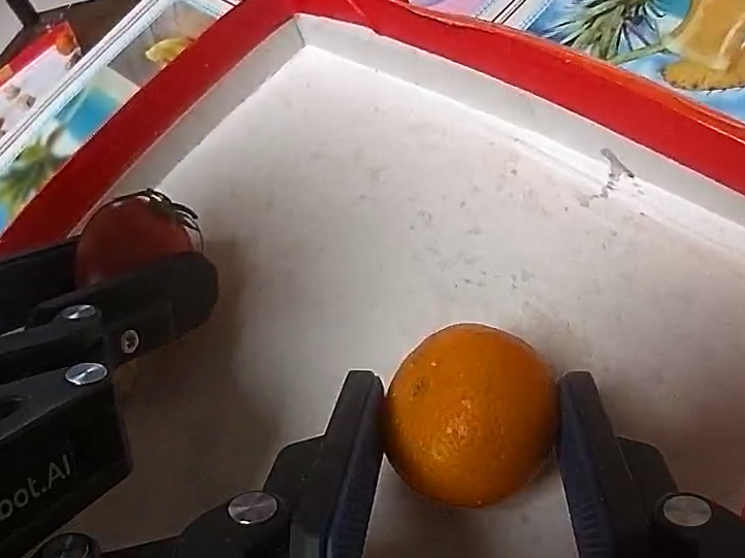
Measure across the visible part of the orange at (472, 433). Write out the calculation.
True size: about 3.4 cm
Edges: (472, 323), (472, 509)
Apparent size = 509 - 323 = 186 px
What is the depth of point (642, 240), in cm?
15.1
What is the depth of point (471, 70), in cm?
17.5
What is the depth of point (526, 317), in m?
0.14
